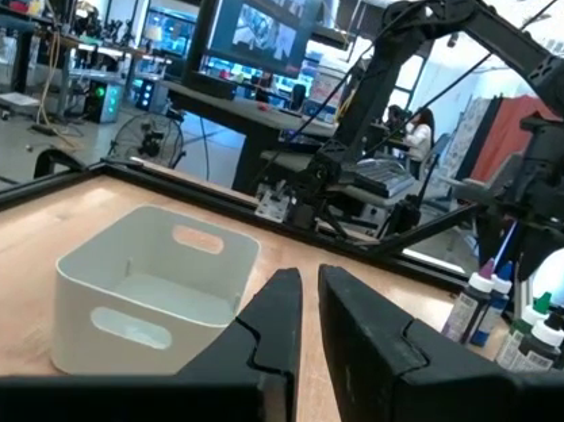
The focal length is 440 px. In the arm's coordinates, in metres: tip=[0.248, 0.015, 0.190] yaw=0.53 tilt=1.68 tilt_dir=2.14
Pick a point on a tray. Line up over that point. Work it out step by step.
Tray: at (154, 290)
Spot straight below the gripper: below the image
Error right in the image: about -0.076 m
Error up in the image: about 0.326 m
Image right, in the arm's axes = (cos(yaw), sin(yaw)) = (cos(0.53), sin(0.53)) = (0.863, 0.506)
Image up, in the arm's axes = (-sin(yaw), cos(yaw)) = (-0.506, 0.863)
Move = error right * image right + error up * image up = -0.076 * (0.863, 0.506) + 0.326 * (-0.506, 0.863) = (-0.231, 0.243) m
New position = tip + move = (0.248, 0.015) + (-0.231, 0.243) = (0.017, 0.258) m
Distance to move = sqrt((-0.231)^2 + 0.243^2) = 0.335 m
Lined up already (within 0.02 m)? 0.335 >= 0.02, so no
